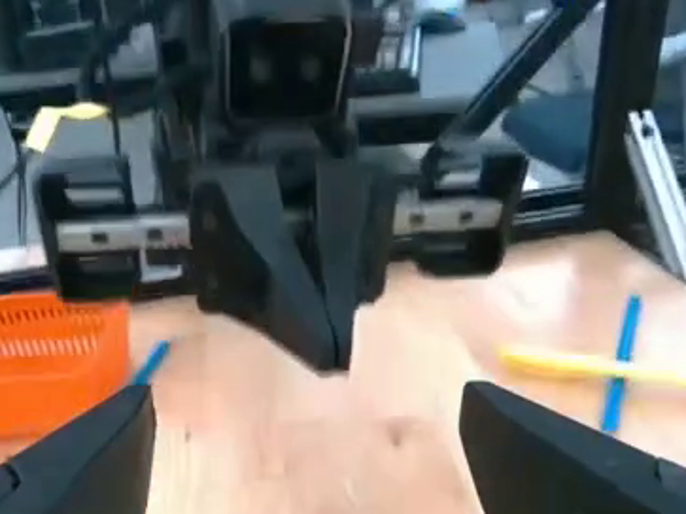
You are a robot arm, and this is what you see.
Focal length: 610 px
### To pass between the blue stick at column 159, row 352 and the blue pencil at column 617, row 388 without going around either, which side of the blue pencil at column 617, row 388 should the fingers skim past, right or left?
left

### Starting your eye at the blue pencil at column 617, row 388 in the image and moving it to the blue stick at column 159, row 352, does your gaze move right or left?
left

